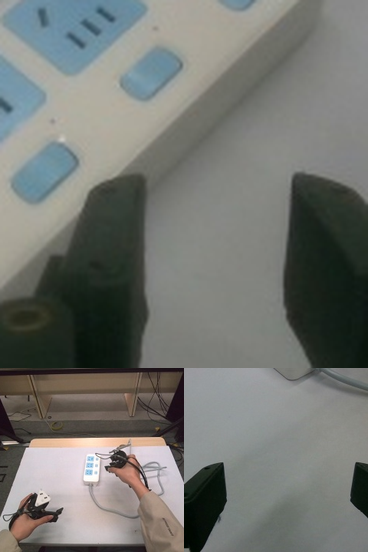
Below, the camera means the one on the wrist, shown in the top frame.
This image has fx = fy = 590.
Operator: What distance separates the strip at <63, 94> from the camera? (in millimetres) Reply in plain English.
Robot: 169 millimeters or so.
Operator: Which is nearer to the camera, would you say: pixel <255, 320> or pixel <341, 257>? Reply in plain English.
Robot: That's pixel <341, 257>.
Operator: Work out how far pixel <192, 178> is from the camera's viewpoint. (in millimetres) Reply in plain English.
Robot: Around 189 millimeters.
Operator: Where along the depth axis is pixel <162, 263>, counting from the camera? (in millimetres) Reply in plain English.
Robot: I'd say 178 millimeters.
